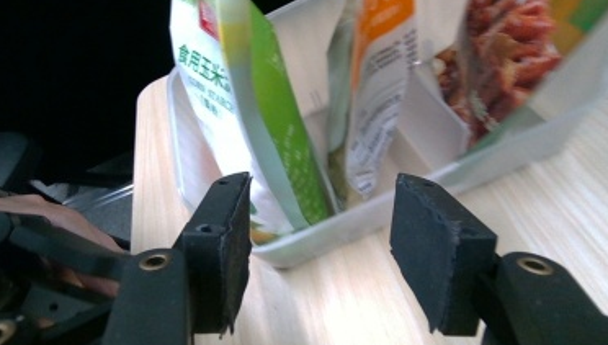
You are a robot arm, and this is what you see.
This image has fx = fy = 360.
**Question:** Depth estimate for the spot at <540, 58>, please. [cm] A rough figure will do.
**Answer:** Around 16cm.

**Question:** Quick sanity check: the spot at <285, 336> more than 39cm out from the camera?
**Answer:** no

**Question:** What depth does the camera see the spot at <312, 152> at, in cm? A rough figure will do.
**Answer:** 20cm or so.

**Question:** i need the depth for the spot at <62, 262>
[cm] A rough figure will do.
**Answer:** About 13cm.

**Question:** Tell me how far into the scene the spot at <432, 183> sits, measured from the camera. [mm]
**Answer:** Roughly 95mm from the viewpoint.

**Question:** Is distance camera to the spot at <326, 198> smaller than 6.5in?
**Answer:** no

